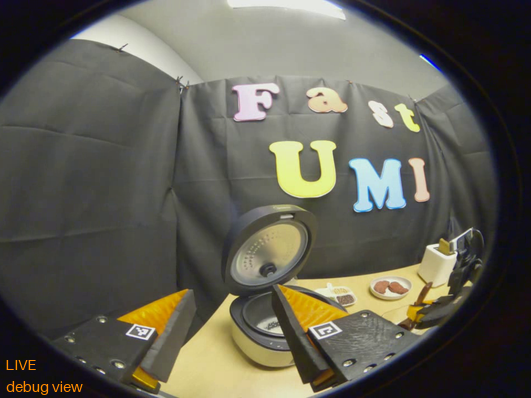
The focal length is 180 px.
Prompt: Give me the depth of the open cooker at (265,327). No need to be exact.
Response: approximately 0.34 meters

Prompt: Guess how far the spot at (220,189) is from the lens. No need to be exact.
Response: approximately 0.89 meters

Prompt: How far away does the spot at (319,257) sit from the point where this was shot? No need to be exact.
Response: approximately 0.86 meters

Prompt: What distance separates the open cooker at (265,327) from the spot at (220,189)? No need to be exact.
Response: approximately 0.74 meters

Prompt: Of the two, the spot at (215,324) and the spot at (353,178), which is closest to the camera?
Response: the spot at (215,324)

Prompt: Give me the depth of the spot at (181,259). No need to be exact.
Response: approximately 0.86 meters

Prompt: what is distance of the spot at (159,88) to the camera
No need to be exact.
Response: approximately 0.77 meters

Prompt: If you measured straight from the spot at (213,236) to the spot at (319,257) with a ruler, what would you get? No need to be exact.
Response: approximately 0.57 meters

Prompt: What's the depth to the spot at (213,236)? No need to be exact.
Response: approximately 0.87 meters

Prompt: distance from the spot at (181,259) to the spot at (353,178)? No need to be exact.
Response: approximately 1.08 meters

